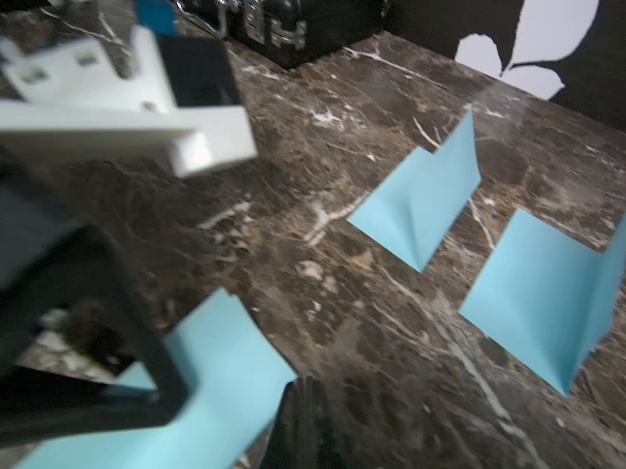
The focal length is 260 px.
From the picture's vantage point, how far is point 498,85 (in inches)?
13.70

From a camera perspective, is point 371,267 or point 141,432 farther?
point 371,267

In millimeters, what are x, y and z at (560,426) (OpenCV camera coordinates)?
(124, 90, 135)

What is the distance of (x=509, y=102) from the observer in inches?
12.76

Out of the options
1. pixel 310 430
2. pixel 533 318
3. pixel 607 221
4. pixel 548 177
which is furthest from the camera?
pixel 548 177

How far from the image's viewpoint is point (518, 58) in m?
0.360

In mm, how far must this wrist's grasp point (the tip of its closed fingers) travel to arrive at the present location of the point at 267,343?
46

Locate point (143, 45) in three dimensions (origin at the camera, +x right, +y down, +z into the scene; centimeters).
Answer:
(-5.6, -5.8, 8.5)

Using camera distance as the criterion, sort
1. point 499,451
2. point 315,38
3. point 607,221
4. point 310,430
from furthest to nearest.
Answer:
point 315,38 > point 607,221 > point 499,451 > point 310,430

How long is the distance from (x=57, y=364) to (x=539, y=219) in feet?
1.068

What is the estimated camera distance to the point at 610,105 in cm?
33.0

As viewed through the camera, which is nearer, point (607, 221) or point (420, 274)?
point (420, 274)

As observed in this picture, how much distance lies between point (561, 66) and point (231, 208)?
0.429 meters

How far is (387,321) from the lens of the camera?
0.506ft

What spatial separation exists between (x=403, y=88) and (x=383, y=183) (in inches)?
6.41

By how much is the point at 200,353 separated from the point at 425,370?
0.117 meters

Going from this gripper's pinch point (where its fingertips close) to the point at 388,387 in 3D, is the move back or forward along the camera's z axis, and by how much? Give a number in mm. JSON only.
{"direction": "forward", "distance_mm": 40}

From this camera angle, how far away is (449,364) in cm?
14.5

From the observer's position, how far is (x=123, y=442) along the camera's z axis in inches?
4.03

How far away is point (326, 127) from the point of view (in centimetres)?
25.5

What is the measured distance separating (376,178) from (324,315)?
121mm

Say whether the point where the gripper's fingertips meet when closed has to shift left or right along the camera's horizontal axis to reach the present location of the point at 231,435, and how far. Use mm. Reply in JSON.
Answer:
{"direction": "left", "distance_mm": 32}

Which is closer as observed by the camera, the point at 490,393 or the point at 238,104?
the point at 238,104

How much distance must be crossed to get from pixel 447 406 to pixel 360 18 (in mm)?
406

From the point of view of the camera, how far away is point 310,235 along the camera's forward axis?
18.1 cm

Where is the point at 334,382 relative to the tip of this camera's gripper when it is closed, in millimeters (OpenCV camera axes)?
(15, 17, 38)

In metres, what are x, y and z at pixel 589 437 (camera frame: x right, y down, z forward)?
(0.137, 0.094, 0.134)
